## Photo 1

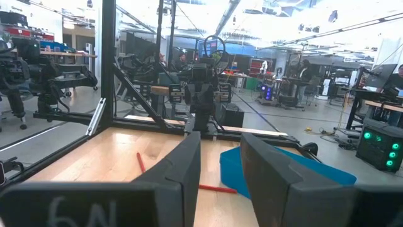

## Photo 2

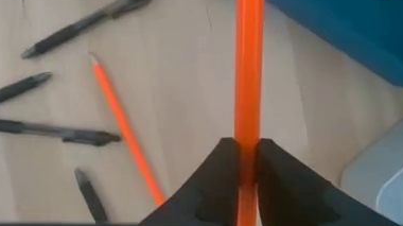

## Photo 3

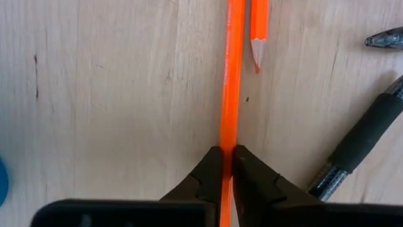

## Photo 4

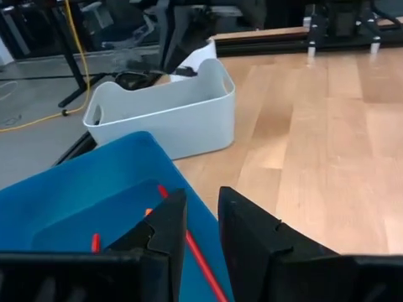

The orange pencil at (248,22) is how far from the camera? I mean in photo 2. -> 0.09 m
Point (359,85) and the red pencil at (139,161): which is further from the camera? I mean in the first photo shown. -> Point (359,85)
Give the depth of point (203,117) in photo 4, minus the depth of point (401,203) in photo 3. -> 0.23 m
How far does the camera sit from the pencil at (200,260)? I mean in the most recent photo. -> 0.24 m
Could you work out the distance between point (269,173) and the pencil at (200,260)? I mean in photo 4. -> 0.13 m
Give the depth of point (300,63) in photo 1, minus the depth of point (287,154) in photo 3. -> 4.79 m
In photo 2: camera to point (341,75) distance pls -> 0.33 m
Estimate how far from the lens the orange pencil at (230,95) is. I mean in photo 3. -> 0.09 m
